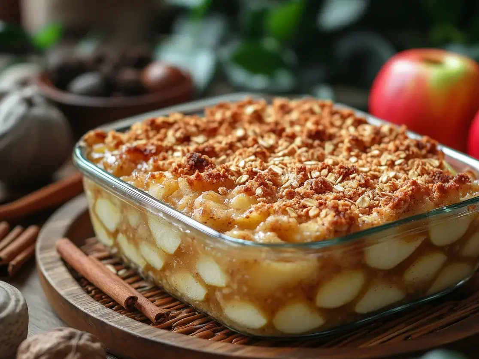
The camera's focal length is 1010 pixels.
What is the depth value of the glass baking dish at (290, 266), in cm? 47cm from the camera.
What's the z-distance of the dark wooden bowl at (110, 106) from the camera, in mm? 750mm from the camera.
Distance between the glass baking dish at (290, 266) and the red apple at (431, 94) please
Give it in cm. The distance is about 31cm.
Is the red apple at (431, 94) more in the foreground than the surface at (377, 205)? no
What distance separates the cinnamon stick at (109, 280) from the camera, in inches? It's about 21in away.
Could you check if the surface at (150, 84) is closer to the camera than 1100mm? yes
